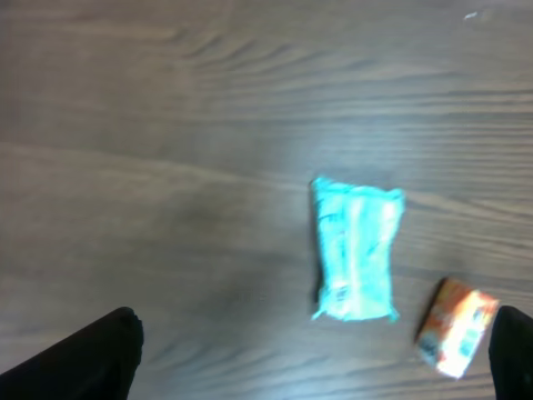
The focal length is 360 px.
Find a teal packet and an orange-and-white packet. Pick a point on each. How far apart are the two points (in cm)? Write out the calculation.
Teal packet: pixel (359, 210), depth ≈ 30.9 cm
Orange-and-white packet: pixel (463, 310), depth ≈ 29.9 cm
Gap in the image plane ≈ 12.0 cm
Depth gap = 30.9 - 29.9 = 1.0 cm
Total distance = sqrt(gap in the image plane^2 + depth gap^2) = sqrt(12.0^2 + 1.0^2) = 12.0 cm
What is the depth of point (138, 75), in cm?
32.4
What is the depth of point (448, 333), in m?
0.301
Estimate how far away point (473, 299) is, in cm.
29.8
